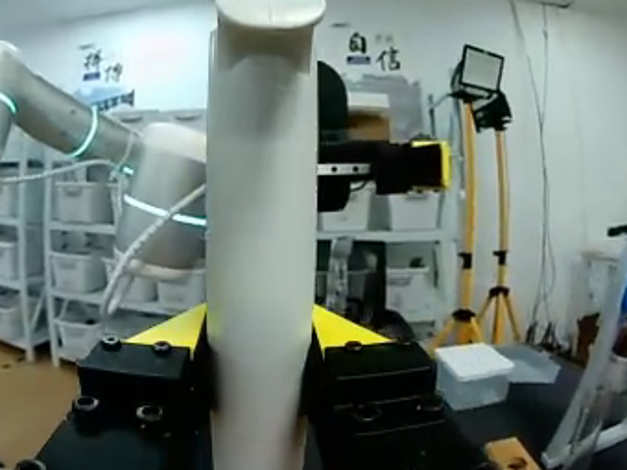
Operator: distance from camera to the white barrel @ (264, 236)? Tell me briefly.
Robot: It's 0.08 meters away.
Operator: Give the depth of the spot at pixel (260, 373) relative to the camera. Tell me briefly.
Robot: Around 0.09 meters.
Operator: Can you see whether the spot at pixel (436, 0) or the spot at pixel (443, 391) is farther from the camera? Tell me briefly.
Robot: The spot at pixel (436, 0) is farther.
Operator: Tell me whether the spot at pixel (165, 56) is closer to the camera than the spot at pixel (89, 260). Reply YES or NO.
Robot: NO
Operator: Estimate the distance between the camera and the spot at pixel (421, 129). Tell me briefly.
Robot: It's 2.36 meters away.
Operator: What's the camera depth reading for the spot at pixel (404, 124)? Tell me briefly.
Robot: Looks like 2.36 meters.
